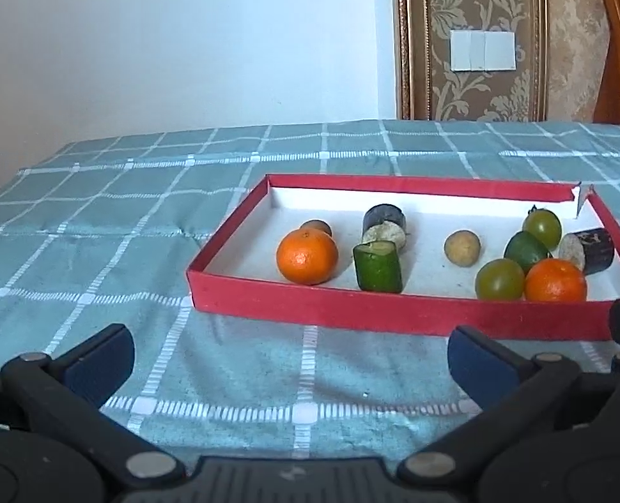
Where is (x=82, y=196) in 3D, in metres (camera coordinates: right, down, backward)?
(-0.279, -0.064, -0.537)

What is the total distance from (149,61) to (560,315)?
2.916 ft

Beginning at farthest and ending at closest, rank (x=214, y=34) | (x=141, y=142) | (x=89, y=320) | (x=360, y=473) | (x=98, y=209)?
1. (x=214, y=34)
2. (x=141, y=142)
3. (x=98, y=209)
4. (x=89, y=320)
5. (x=360, y=473)

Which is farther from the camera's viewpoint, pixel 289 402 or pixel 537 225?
pixel 537 225

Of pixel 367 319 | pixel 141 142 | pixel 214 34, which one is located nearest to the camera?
pixel 367 319

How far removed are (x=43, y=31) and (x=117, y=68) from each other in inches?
7.35

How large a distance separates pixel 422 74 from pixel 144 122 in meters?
0.59

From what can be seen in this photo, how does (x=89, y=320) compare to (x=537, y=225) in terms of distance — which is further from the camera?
(x=537, y=225)

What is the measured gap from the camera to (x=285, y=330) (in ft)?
1.01

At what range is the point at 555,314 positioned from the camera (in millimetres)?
262

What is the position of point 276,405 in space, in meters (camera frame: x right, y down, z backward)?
(-0.018, 0.085, -0.252)

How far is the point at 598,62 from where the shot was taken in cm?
107.5

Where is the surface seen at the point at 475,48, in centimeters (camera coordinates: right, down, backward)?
(36.6, -43.7, -92.9)

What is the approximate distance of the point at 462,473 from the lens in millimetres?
59

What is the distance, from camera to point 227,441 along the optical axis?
9.03 inches

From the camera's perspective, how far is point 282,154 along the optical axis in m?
0.63

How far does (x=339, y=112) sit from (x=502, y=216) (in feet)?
2.17

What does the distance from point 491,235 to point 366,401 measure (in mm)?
216

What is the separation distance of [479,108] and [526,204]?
0.66m

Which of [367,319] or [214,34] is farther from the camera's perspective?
[214,34]

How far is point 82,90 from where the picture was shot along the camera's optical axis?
0.87 meters

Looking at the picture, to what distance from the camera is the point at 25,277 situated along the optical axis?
373 mm

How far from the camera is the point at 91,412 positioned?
7.9 cm
